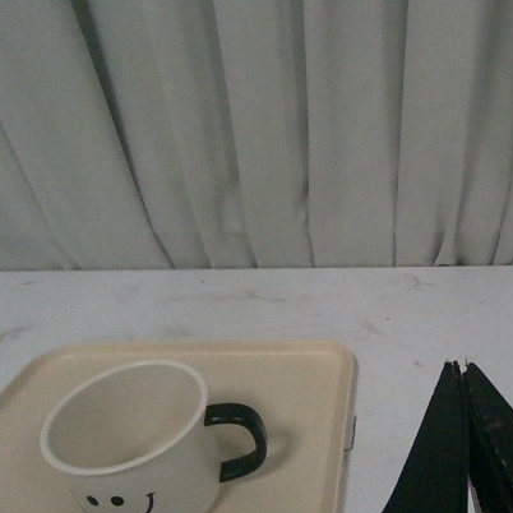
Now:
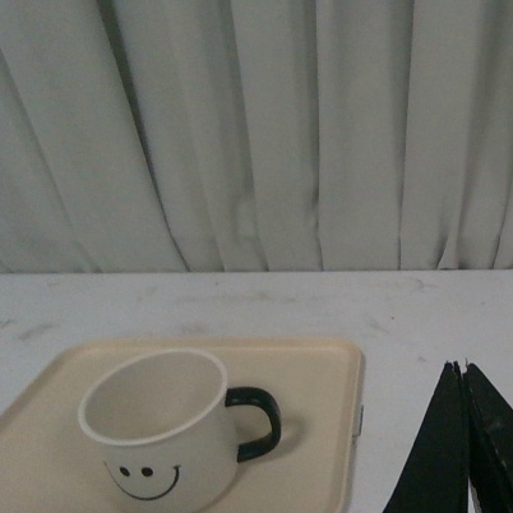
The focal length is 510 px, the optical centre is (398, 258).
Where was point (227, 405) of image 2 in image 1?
[207, 424]
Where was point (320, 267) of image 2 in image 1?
[311, 263]
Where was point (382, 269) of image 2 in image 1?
[376, 266]
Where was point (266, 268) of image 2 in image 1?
[254, 265]
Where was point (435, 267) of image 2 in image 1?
[432, 263]
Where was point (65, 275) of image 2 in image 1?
[43, 272]
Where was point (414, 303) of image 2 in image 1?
[409, 302]
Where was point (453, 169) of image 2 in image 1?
[451, 161]
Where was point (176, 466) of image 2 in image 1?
[150, 493]
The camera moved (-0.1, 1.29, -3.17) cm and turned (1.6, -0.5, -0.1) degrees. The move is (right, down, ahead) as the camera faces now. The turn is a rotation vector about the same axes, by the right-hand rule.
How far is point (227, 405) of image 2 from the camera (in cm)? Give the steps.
Same point in image 1: (207, 424)
Lens distortion: small
Without the rotation = (207, 424) rotated by (-1.6, 0.5, 0.1) degrees = (210, 439)
Parallax in y = 439 − 405 = 34 px
Pixels from centre = 439 − 258 = 181 px
Depth = (focal length × move down − pixels from centre × move ahead) ÷ parallax = (510 × 1.29 − 181 × (-3.17)) ÷ 34 = (657.9 − (-573.77)) ÷ 34 = 1231.67 ÷ 34 = 36.2 cm
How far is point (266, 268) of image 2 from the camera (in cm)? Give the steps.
Same point in image 1: (254, 265)
Lens distortion: small
Without the rotation = (254, 265) rotated by (-1.6, 0.5, 0.1) degrees = (259, 279)
Parallax in y = 279 − 268 = 11 px
Pixels from centre = 279 − 258 = 21 px
Depth = (focal length × move down − pixels from centre × move ahead) ÷ parallax = (510 × 1.29 − 21 × (-3.17)) ÷ 11 = (657.9 − (-66.57)) ÷ 11 = 724.47 ÷ 11 = 65.9 cm
